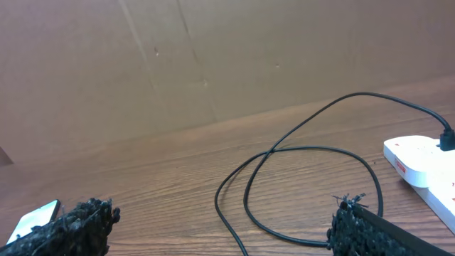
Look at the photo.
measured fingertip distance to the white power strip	28 cm.
